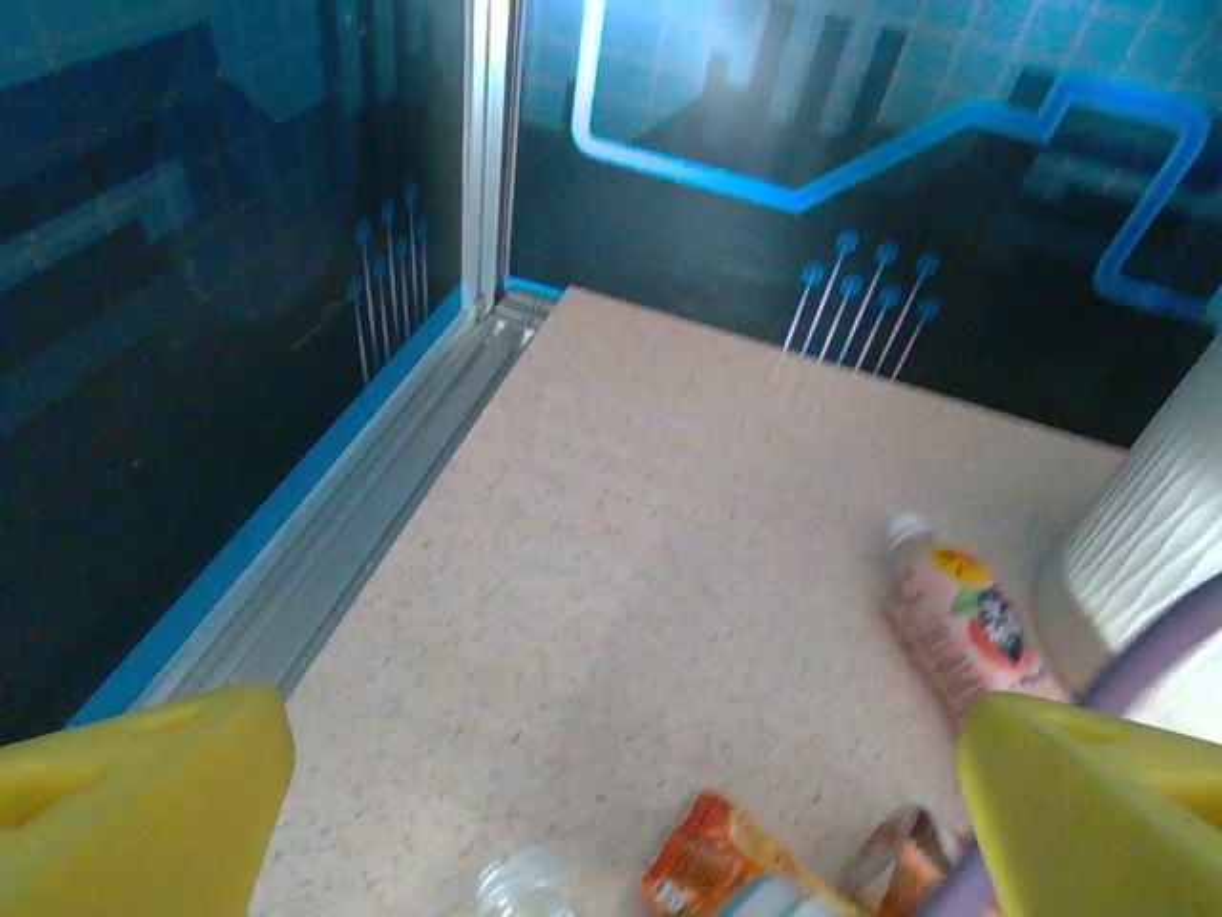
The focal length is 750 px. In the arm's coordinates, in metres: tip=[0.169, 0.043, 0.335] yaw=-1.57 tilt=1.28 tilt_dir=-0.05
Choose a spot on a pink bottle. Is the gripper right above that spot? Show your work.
Pink bottle: pixel (970, 631)
Spot straight below the gripper: below the picture
Error right in the picture ≈ 0.266 m
Error up in the picture ≈ 0.217 m
Picture right, in the arm's axes = (cos(yaw), sin(yaw)) = (cos(-1.57), sin(-1.57)) = (0.001, -1.000)
Picture up, in the arm's axes = (-sin(yaw), cos(yaw)) = (1.000, 0.001)
Move = error right * picture right + error up * picture up = 0.266 * (0.001, -1.000) + 0.217 * (1.000, 0.001) = (0.217, -0.266) m
Goal = tip + move = (0.169, 0.043) + (0.217, -0.266) = (0.386, -0.223) m
Length of the move = sqrt(0.217^2 + (-0.266)^2) = 0.343 m
Lined up (within 0.02 m)? 0.343 >= 0.02, so no
